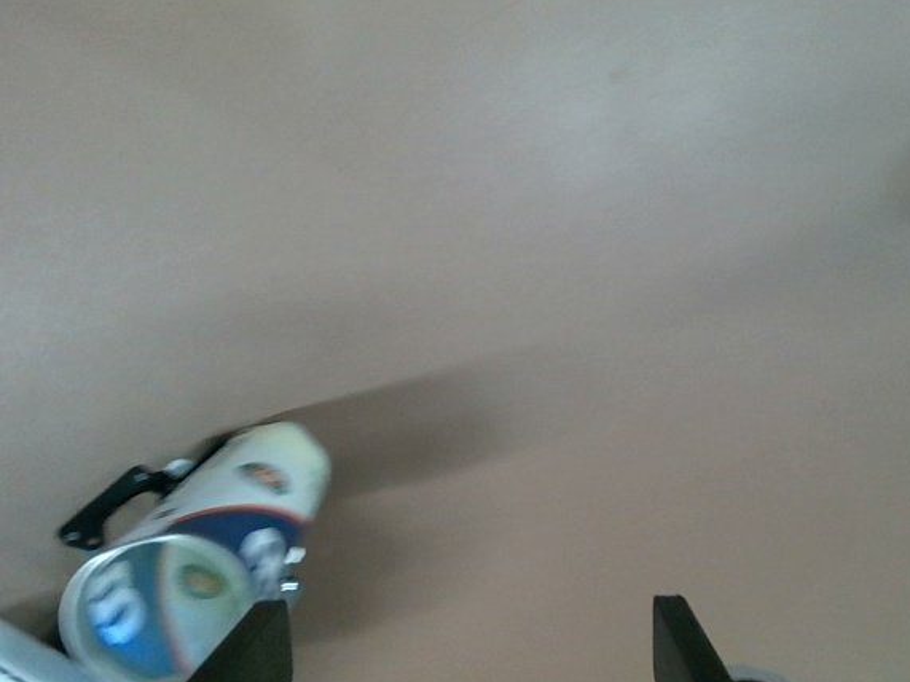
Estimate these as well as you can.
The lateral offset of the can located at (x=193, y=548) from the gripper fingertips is 13.8cm to the left.
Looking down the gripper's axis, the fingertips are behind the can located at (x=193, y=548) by 12.1cm.
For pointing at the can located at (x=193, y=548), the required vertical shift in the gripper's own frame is down.
